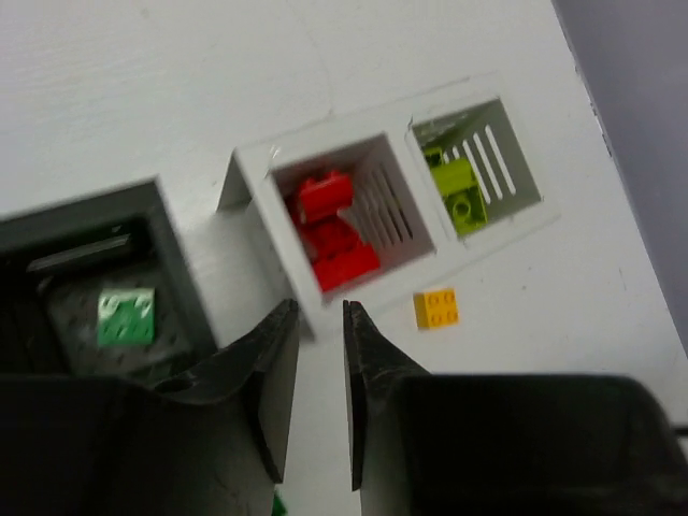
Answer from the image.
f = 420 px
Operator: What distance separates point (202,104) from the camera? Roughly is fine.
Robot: about 33 cm
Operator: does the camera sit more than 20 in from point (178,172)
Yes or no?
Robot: no
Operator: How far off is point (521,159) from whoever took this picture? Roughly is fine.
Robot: about 27 cm
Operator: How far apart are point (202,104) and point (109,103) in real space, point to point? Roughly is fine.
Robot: about 7 cm
